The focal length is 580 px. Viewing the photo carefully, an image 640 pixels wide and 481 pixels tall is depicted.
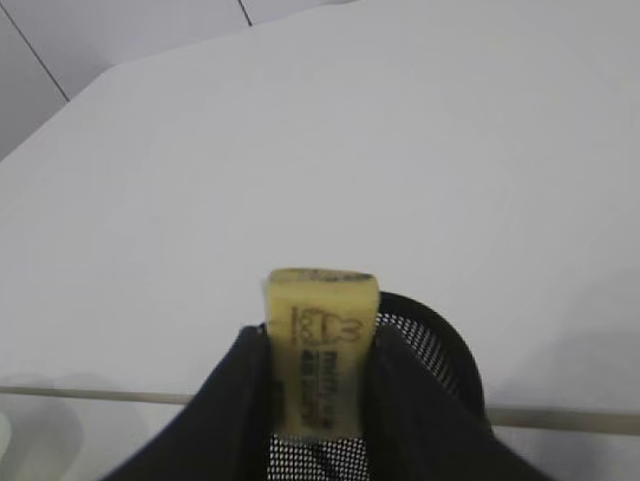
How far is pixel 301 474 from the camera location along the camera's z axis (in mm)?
207

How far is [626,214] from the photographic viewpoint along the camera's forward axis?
300 mm

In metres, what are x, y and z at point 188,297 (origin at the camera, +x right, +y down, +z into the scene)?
(-0.090, 0.039, 0.397)

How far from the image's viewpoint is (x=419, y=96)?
0.483m

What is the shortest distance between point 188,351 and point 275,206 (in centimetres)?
13.6

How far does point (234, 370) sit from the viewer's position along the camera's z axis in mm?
97

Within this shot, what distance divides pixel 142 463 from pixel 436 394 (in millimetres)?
43

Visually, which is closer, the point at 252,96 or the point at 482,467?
the point at 482,467

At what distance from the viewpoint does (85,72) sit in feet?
3.244

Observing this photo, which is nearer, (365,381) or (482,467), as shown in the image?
(482,467)

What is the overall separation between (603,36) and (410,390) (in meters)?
0.441

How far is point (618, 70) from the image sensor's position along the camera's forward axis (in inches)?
15.68

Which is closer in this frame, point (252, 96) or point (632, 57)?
point (632, 57)

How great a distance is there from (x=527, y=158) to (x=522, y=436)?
19.1 centimetres

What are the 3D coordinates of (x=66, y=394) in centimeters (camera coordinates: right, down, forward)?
(-16.0, 9.7, 37.3)

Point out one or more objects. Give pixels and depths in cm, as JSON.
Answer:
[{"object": "eraser", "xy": [321, 343], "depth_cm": 10.7}]

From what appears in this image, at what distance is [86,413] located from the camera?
347 mm

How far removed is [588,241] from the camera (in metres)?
0.296
